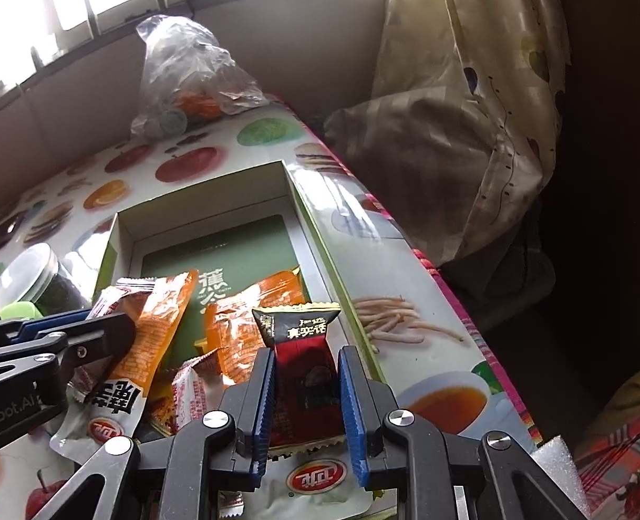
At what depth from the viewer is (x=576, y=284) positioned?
1.850 ft

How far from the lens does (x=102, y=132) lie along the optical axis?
494mm

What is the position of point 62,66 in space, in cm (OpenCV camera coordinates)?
(-48.2, -38.1, 38.6)

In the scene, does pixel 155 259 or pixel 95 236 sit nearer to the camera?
pixel 155 259

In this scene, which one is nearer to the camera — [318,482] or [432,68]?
[318,482]

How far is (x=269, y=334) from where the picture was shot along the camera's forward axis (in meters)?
0.119

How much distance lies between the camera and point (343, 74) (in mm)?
590

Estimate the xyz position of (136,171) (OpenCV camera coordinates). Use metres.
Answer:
(-0.246, -0.123, 0.377)

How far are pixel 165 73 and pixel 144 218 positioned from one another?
0.937ft

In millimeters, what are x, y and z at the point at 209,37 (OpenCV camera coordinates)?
(-151, -320, 362)

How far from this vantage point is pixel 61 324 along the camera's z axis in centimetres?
11.9

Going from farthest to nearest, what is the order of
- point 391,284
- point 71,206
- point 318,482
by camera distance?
point 71,206
point 391,284
point 318,482

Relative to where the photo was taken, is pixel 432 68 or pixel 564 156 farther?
pixel 432 68

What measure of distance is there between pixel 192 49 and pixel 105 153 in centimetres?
26.4

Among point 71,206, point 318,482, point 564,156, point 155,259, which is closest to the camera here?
point 318,482

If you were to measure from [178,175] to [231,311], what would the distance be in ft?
0.829

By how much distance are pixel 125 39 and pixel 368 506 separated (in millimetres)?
697

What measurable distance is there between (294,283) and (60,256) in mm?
286

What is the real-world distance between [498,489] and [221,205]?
0.843 feet

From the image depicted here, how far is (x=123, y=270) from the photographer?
0.216 m

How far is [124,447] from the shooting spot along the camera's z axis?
5.7 centimetres

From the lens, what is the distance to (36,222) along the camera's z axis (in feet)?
1.113

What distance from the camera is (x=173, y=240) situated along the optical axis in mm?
245
